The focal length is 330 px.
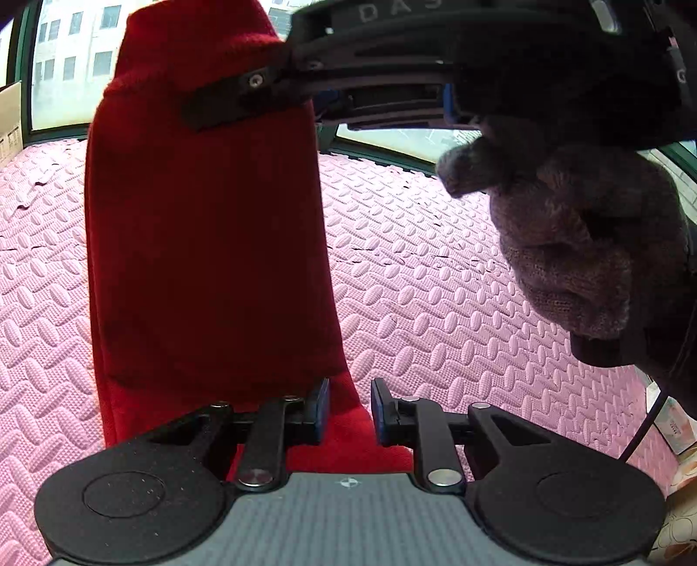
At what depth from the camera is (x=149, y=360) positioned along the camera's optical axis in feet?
0.473

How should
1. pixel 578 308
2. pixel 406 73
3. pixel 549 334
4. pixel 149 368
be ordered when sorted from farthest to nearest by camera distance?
pixel 549 334 → pixel 149 368 → pixel 578 308 → pixel 406 73

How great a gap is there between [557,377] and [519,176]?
1.037ft

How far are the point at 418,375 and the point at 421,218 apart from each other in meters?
0.272

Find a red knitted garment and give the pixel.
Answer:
[209, 244]

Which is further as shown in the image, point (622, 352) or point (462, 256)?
point (462, 256)

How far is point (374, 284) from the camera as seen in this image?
1.007 ft

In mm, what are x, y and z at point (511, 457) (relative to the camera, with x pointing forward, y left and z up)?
(62, -37, -35)

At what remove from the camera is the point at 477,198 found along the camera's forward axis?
619mm

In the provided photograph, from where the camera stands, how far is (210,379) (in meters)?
0.155

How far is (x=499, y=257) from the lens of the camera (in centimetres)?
45.2

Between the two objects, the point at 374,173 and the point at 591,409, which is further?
the point at 374,173

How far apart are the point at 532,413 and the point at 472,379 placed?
74mm

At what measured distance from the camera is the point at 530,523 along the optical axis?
0.137ft

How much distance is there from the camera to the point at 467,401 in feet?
0.807

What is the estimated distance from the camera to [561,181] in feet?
0.227

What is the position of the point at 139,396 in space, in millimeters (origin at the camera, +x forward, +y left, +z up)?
(145, 116, -49)

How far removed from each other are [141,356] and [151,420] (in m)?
0.035

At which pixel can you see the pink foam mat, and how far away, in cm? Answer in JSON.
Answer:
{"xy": [436, 295], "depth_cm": 32.9}
